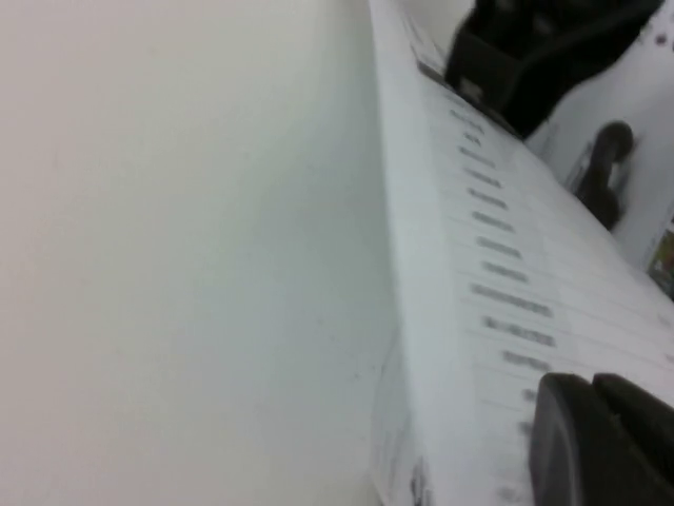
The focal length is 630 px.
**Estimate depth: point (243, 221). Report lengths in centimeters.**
~36 centimeters.

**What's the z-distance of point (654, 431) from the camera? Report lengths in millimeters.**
~90 millimeters.

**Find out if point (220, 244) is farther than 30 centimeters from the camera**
Yep.

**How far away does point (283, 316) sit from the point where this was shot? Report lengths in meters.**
~0.40 meters.

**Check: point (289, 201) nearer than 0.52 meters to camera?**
Yep.

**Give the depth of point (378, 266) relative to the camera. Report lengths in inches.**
~16 inches.

